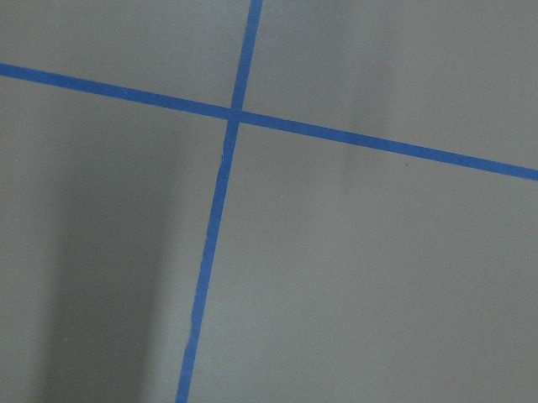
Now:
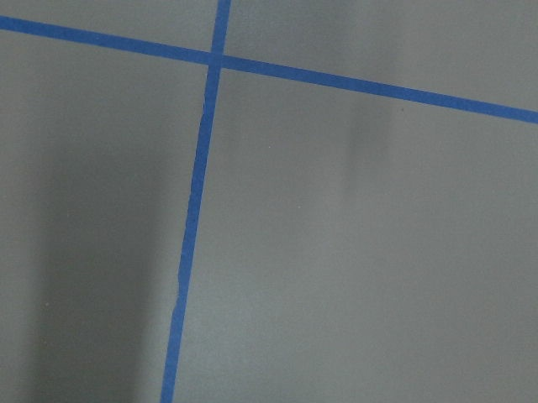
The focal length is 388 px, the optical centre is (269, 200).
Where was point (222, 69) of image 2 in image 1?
[240, 123]
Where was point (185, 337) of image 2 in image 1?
[196, 375]
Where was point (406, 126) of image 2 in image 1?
[408, 180]
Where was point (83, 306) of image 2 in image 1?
[101, 342]
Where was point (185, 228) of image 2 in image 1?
[200, 271]
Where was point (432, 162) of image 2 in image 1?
[432, 213]
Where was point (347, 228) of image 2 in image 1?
[352, 274]
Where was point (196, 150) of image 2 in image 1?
[213, 198]
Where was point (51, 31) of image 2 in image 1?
[84, 85]
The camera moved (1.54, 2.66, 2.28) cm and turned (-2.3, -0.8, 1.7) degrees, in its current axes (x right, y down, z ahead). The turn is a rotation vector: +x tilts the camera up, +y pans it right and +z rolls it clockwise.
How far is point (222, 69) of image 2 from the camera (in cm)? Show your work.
Same point in image 1: (240, 123)
Lens distortion: small
Corrected for the turn = (240, 123) rotated by (2.3, 0.8, -1.7) degrees = (243, 108)
Shift in y = 108 - 69 = 39 px
Pixels from centre = 108 - 200 = -92 px
Depth = (focal length * move down - pixels from centre * move ahead) / shift = (388 * 2.66 - (-92) * 2.28) / 39 = (1032.08 - (-209.76)) / 39 = 1241.84 / 39 = 31.8 cm
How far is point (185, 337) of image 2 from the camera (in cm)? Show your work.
Same point in image 1: (196, 375)
Lens distortion: small
Corrected for the turn = (196, 375) rotated by (2.3, 0.8, -1.7) degrees = (208, 358)
Shift in x = 208 - 185 = 23 px
Pixels from centre = 208 - 269 = -61 px
Depth = (focal length * move right - pixels from centre * move ahead) / shift = (388 * 1.54 - (-61) * 2.28) / 23 = (597.52 - (-139.08)) / 23 = 736.6 / 23 = 32.0 cm
